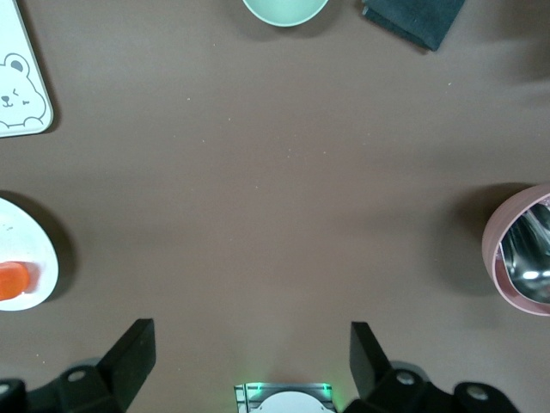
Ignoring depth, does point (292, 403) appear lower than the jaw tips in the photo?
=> yes
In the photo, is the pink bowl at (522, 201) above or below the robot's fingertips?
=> above
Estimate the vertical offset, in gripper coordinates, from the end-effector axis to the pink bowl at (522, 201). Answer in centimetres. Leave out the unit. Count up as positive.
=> 4
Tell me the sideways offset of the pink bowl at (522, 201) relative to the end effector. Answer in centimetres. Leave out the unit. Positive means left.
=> -34
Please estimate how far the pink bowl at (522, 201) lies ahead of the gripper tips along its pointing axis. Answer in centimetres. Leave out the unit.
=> 28
